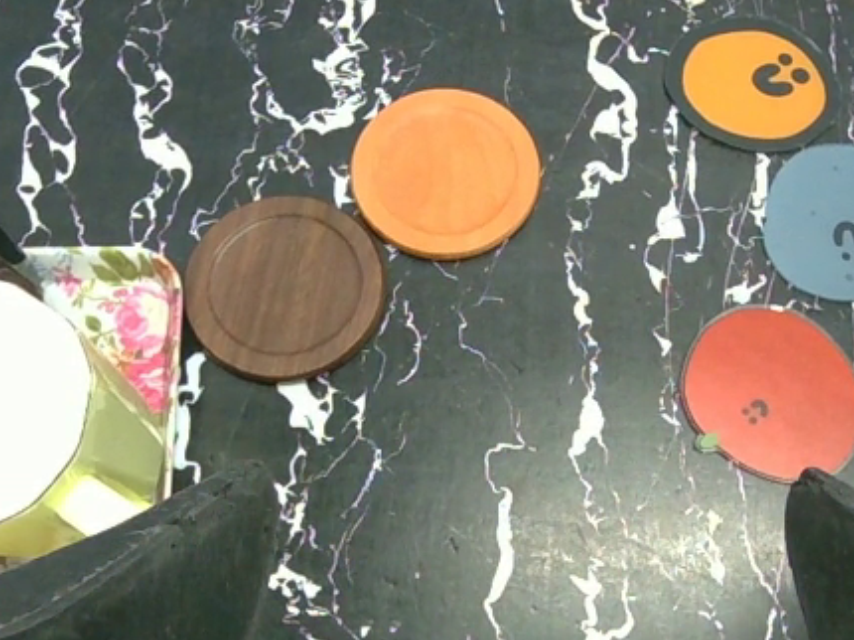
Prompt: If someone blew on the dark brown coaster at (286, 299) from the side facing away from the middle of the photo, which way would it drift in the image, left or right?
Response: right

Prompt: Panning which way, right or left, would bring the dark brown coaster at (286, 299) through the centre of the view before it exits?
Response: left

